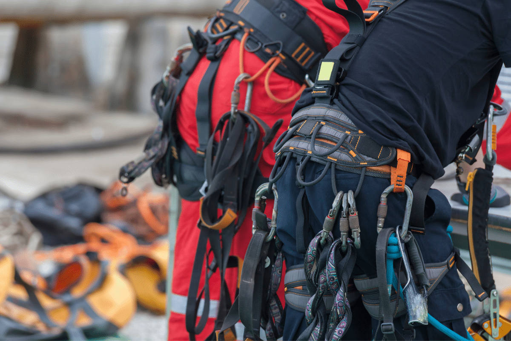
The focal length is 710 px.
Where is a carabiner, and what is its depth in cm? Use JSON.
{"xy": [344, 223], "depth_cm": 136.1}
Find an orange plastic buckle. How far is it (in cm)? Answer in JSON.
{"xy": [400, 171], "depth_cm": 135.2}
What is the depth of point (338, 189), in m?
1.385
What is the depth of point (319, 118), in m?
1.437
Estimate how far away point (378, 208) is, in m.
1.365
